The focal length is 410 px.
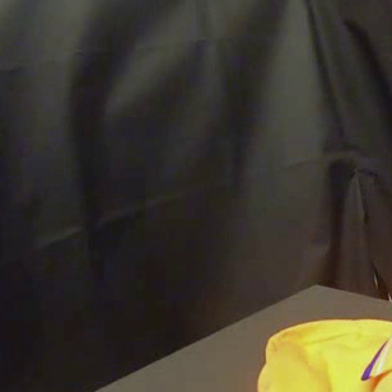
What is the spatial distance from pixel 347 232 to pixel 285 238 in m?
0.163

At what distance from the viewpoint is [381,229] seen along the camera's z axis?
34.06 inches

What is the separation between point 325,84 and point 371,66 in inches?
4.63

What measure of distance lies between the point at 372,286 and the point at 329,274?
0.112 m

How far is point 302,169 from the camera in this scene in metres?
0.895

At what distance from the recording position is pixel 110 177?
724 millimetres

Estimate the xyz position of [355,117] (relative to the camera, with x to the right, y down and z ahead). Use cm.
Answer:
(35.3, -22.1, 91.0)

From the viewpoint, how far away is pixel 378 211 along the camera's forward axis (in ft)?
2.850

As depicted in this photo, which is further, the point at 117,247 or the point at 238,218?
the point at 238,218

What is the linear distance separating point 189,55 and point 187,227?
38.8 cm

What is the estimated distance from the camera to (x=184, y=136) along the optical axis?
787 mm

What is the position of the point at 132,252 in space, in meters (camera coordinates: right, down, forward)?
(-0.118, 0.107, 0.742)

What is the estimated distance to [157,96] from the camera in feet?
2.497

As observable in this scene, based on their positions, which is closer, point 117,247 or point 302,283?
point 117,247

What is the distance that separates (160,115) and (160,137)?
5.0 cm

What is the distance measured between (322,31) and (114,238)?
718mm

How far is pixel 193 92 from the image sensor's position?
0.796 m

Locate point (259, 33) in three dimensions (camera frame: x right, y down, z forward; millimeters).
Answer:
(89, -419, 861)

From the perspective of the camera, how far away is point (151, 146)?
760mm

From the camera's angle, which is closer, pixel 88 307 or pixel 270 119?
pixel 88 307

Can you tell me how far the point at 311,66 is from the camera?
91.6 centimetres
